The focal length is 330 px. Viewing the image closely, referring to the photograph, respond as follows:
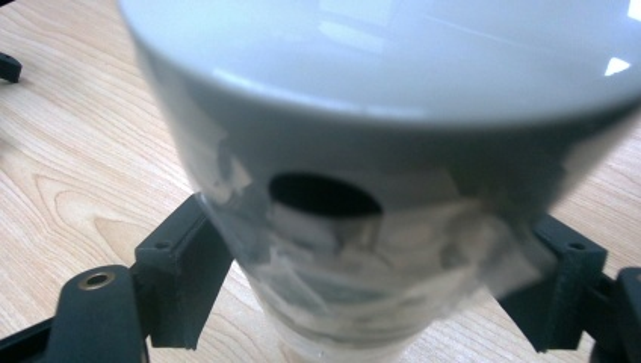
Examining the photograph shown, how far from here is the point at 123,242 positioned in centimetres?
21.4

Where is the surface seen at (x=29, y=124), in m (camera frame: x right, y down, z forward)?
(-0.250, -0.050, 0.281)

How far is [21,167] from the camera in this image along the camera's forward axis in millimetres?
254

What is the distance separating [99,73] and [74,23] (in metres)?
0.109

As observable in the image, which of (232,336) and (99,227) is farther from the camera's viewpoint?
(99,227)

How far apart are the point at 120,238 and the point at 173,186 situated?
48mm

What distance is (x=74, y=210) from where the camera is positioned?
0.752 ft

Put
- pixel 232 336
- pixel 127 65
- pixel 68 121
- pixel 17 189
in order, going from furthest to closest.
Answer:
pixel 127 65 → pixel 68 121 → pixel 17 189 → pixel 232 336

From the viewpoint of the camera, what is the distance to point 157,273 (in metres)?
0.067

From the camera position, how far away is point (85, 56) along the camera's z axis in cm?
33.4

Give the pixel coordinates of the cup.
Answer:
(378, 152)

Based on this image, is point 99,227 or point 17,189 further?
point 17,189

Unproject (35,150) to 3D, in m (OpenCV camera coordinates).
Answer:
(-0.229, -0.026, 0.263)

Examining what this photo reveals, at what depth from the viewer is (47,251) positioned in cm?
21.2

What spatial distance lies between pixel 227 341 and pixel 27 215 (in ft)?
0.570

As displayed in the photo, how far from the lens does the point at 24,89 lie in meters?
0.306

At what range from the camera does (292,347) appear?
0.575 ft

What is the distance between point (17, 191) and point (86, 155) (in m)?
0.051
